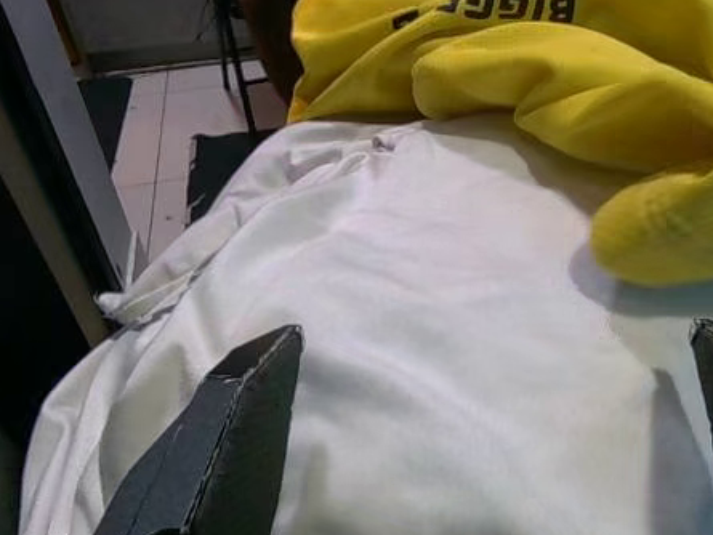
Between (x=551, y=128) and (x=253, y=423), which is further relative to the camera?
(x=551, y=128)

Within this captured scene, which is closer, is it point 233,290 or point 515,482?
point 515,482

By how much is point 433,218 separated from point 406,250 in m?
0.02

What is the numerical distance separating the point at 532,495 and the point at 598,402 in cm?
2.3

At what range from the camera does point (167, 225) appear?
4.712 ft

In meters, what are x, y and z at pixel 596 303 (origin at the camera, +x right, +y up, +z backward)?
(0.054, -0.008, -0.144)

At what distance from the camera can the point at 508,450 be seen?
120mm

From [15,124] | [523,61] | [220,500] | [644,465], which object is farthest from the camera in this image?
[15,124]

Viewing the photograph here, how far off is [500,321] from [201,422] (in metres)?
0.08

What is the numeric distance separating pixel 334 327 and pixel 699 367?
6.8 centimetres

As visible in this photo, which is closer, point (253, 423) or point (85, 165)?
point (253, 423)

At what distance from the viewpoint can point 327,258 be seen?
154 mm

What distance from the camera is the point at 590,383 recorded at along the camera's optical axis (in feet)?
0.42

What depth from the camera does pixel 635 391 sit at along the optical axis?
0.12 metres

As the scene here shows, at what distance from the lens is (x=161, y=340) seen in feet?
0.55

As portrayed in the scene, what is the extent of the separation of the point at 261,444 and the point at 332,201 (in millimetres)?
99

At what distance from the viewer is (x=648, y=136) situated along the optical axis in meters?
0.15

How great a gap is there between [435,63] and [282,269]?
9.6 cm

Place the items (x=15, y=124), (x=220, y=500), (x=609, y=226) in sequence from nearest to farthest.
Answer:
(x=220, y=500)
(x=609, y=226)
(x=15, y=124)

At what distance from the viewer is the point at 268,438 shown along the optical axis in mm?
96

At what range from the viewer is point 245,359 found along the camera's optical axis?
0.10 meters

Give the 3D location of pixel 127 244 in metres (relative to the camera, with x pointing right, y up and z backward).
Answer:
(-0.418, 0.043, -1.249)

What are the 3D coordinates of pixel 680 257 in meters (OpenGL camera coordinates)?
(0.069, 0.002, -0.134)
